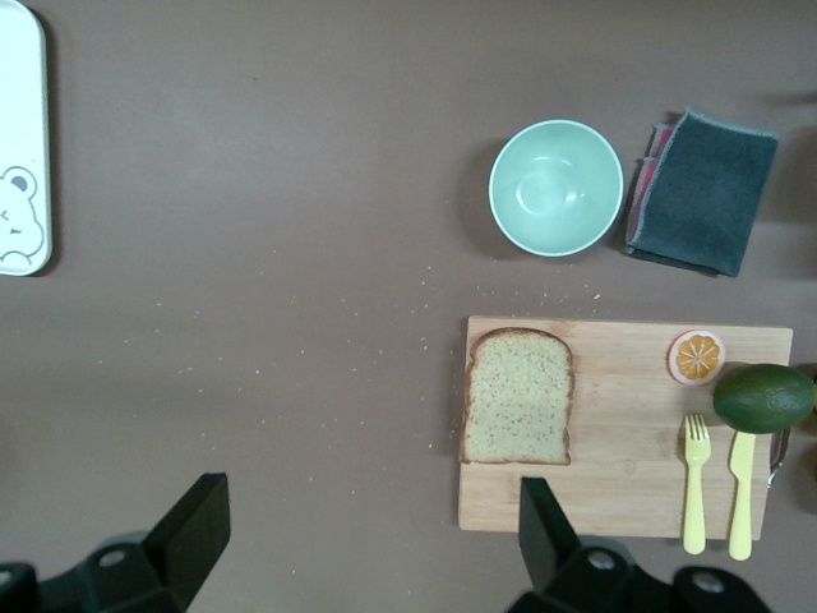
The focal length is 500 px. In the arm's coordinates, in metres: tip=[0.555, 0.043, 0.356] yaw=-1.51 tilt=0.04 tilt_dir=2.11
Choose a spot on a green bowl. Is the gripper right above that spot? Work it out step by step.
Green bowl: pixel (557, 178)
Spot straight below the gripper: (411, 318)
Offset right in the image ≈ 0.142 m
Offset up in the image ≈ 0.140 m
Image right, in the arm's axes = (cos(yaw), sin(yaw)) = (cos(-1.51), sin(-1.51)) = (0.061, -0.998)
Image up, in the arm's axes = (-sin(yaw), cos(yaw)) = (0.998, 0.061)
Move = offset right × image right + offset up × image up = 0.142 × (0.061, -0.998) + 0.140 × (0.998, 0.061) = (0.148, -0.133) m
New position = tip + move = (0.555, 0.043) + (0.148, -0.133) = (0.703, -0.090) m
Length of the move = √(0.148² + (-0.133)²) = 0.199 m
Lined up (within 0.02 m)? 0.199 ≥ 0.02, so no
